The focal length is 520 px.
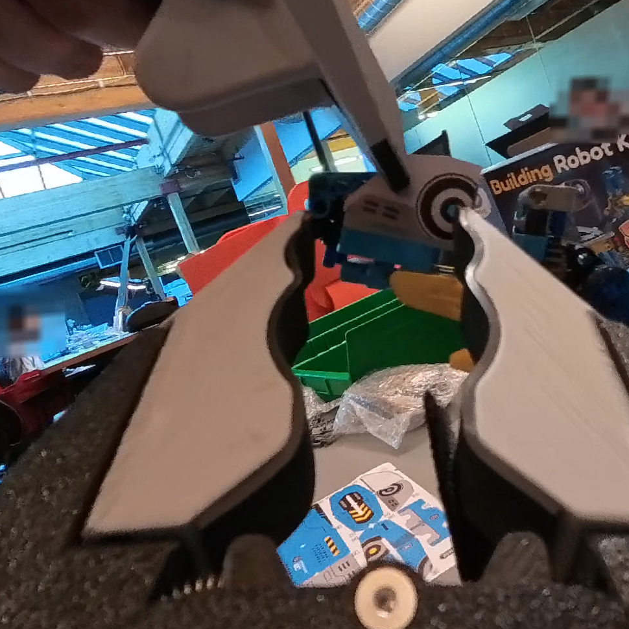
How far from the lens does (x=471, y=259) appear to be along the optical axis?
11.3cm

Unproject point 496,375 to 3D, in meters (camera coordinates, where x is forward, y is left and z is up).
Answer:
(0.080, -0.029, -0.009)

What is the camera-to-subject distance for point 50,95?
5.07 metres

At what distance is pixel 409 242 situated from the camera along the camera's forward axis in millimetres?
159

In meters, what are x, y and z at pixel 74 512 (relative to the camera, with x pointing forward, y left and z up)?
(0.071, 0.028, -0.023)

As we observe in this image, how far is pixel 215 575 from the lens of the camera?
0.238 feet

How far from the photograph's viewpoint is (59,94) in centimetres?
509.7

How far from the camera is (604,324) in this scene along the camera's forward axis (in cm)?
8.6

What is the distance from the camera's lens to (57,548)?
0.07 m

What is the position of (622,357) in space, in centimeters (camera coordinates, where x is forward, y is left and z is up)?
(8.0, -5.1, -0.7)

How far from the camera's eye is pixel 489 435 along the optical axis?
7.2 cm

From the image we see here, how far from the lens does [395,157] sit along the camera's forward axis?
145 millimetres
